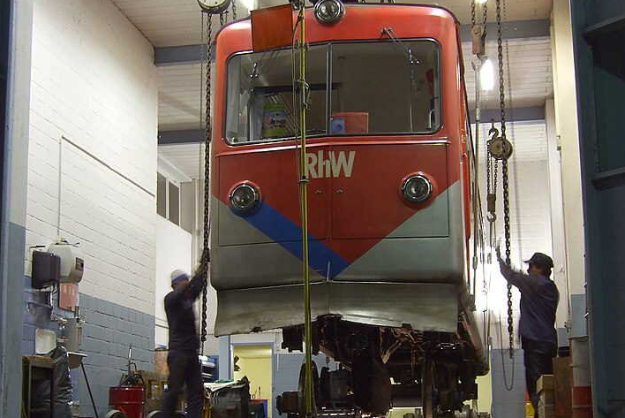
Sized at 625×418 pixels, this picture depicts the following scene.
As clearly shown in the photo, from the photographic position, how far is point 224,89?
7886mm

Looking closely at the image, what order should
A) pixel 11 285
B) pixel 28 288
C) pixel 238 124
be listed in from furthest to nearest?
pixel 28 288 > pixel 238 124 > pixel 11 285

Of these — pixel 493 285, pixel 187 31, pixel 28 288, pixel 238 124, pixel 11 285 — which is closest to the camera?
pixel 11 285

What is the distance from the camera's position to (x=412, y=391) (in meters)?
9.69

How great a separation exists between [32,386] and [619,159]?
7.15m

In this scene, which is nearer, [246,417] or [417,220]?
[417,220]

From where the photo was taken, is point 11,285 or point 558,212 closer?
point 11,285

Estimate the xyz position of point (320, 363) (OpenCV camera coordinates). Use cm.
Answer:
(16, 329, 2065)

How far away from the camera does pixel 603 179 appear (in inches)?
225

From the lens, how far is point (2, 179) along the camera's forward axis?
21.4ft

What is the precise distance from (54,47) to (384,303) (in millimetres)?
7778

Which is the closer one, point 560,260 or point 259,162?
point 259,162

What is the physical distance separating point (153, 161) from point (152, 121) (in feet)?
2.33

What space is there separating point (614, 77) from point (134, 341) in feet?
36.2

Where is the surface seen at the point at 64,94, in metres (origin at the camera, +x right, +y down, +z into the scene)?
(-3.39, -1.57, 13.31)

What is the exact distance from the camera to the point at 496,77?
1962cm

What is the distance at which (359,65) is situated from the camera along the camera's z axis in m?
7.61

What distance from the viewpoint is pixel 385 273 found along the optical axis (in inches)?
277

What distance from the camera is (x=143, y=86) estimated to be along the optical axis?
1675cm

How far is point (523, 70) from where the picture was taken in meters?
18.8

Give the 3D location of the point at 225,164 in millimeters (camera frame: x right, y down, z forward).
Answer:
(-687, -349, 7674)

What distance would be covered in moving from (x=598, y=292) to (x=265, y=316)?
250 cm

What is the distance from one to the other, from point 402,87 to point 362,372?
2288 mm
